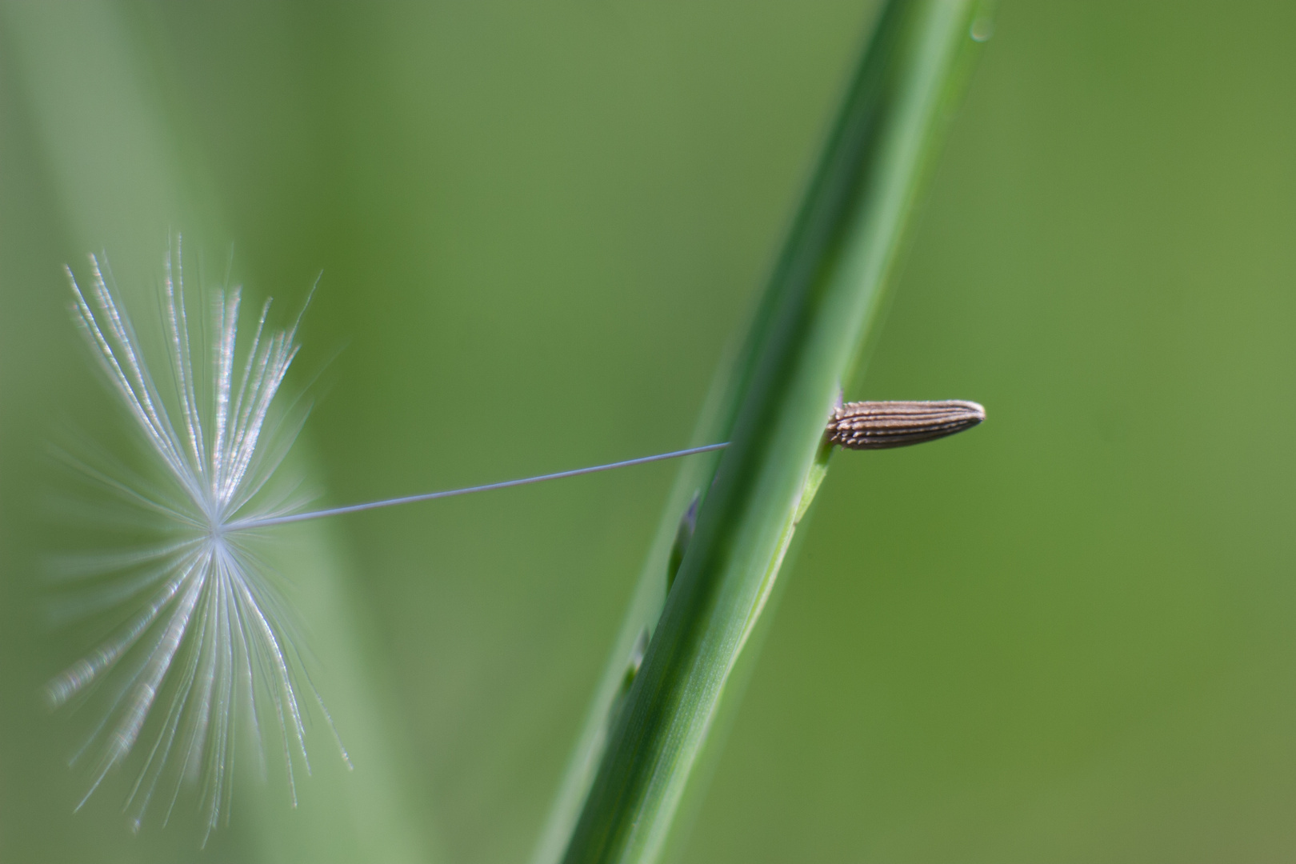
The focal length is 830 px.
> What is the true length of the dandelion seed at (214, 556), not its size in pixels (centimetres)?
2.2 cm, roughly.
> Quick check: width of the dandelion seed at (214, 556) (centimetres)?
Just about 1.3 cm.
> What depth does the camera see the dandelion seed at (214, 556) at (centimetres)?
About 1.9 cm from the camera.
